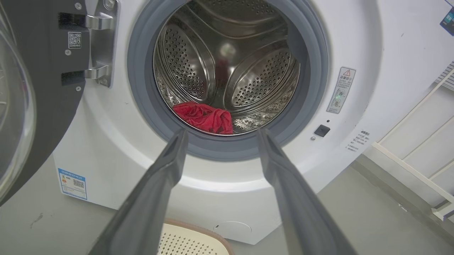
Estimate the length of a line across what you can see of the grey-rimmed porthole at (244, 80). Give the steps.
True size ≈ 34.3 cm
Edges: (129, 80), (326, 80)
Size in the image = 326 − 129 = 197 px
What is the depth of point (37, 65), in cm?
19.0
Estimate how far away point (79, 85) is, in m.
0.253
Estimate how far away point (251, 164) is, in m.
0.403
